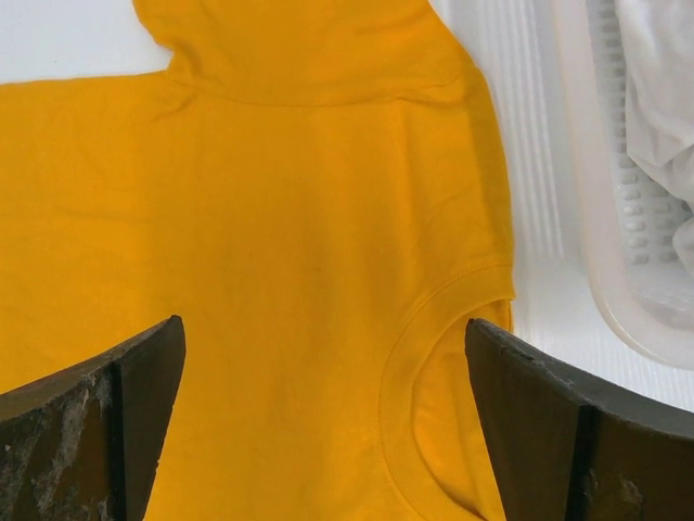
**Question:** Where along the depth axis is pixel column 578, row 395, counting from the camera?
**Answer:** About 9 cm from the camera.

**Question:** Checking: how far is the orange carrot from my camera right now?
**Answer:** This image doesn't seem to have an orange carrot in it.

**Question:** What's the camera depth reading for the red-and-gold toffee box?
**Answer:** This photo doesn't show any red-and-gold toffee box.

**Question:** Give the depth of pixel column 266, row 439 relative to the camera.
**Answer:** The camera is 28 cm from pixel column 266, row 439.

